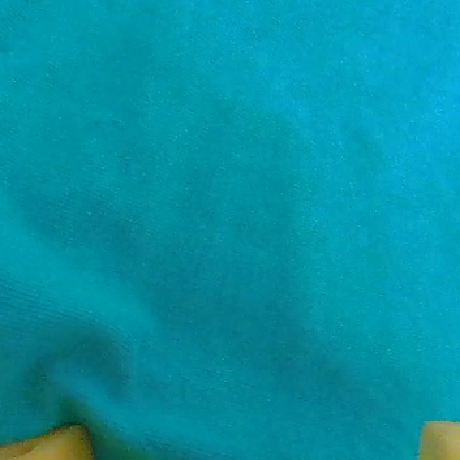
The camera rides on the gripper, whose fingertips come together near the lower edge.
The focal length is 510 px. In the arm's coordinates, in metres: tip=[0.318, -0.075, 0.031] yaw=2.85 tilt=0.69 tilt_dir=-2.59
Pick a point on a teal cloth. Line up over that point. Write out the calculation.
Teal cloth: pixel (250, 210)
Spot straight below the gripper: (232, 438)
Offset right in the picture ≈ 0.005 m
Offset up in the picture ≈ 0.045 m
Picture right, in the arm's axes = (cos(yaw), sin(yaw)) = (cos(2.85), sin(2.85)) = (-0.958, 0.287)
Picture up, in the arm's axes = (-sin(yaw), cos(yaw)) = (-0.287, -0.958)
Move = offset right × picture right + offset up × picture up = 0.005 × (-0.958, 0.287) + 0.045 × (-0.287, -0.958) = (-0.018, -0.042) m
New position = tip + move = (0.318, -0.075) + (-0.018, -0.042) = (0.300, -0.117) m
Distance to move = √((-0.018)² + (-0.042)²) = 0.046 m
Lined up already (within 0.02 m)? 0.046 ≥ 0.02, so no
